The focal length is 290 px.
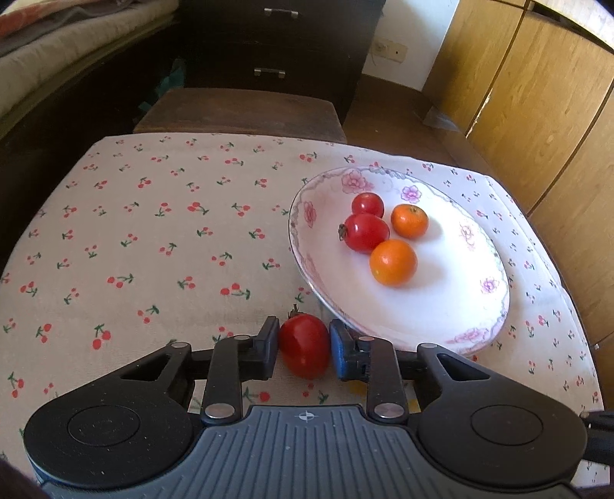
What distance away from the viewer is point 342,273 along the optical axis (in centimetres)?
20.2

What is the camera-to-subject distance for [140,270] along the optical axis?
17.5cm

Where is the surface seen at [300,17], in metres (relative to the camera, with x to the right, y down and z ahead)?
(-0.017, -0.671, 0.585)

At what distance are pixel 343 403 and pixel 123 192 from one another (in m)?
0.245

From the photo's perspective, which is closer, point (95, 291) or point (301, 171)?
point (95, 291)

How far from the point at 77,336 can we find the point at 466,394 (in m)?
0.197

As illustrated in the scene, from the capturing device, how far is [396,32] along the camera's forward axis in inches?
35.59

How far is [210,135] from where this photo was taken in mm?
296

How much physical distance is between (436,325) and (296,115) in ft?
1.063

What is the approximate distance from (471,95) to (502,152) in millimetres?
290

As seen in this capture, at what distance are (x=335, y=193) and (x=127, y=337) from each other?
0.632 ft

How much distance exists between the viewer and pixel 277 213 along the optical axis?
0.241 m

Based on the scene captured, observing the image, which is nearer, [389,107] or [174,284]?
[174,284]

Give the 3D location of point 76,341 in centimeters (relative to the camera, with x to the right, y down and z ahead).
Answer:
(-14.2, 5.0, 13.0)

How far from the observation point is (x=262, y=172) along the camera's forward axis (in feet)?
0.903

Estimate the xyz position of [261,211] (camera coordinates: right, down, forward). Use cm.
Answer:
(-3.8, -4.1, 23.8)

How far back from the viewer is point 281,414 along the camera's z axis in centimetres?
6.1

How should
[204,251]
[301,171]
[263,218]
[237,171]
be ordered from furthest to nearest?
[301,171] > [237,171] > [263,218] > [204,251]

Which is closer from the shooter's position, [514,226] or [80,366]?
[80,366]

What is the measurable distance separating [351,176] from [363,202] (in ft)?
0.124

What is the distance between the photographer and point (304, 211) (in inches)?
8.16

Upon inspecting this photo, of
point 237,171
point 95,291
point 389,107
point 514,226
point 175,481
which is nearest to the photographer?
point 175,481

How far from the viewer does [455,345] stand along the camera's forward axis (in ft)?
0.518
